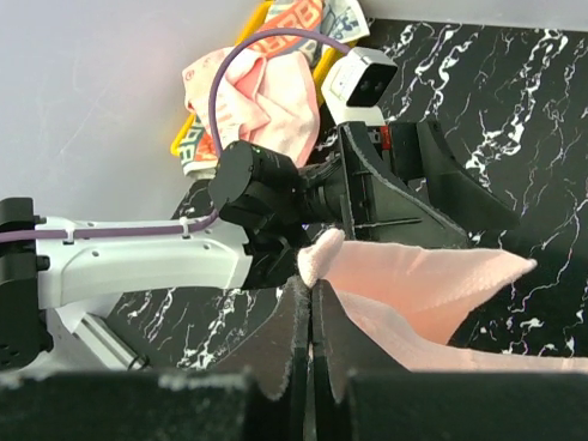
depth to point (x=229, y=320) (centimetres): 73
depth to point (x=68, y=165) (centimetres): 80
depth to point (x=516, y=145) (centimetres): 61
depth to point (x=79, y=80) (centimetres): 76
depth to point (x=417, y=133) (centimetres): 41
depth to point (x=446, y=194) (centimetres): 40
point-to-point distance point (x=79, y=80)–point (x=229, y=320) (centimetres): 45
